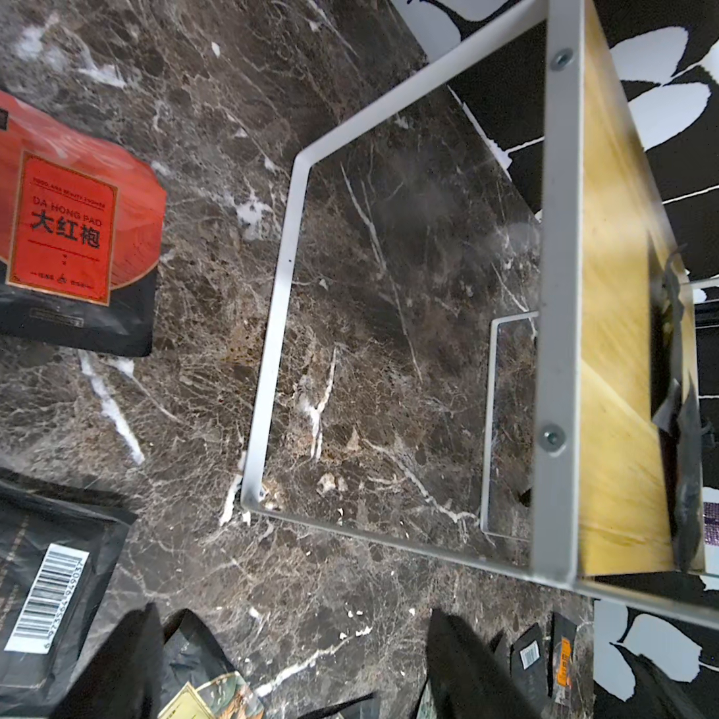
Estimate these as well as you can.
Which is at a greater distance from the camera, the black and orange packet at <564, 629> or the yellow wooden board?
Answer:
The black and orange packet.
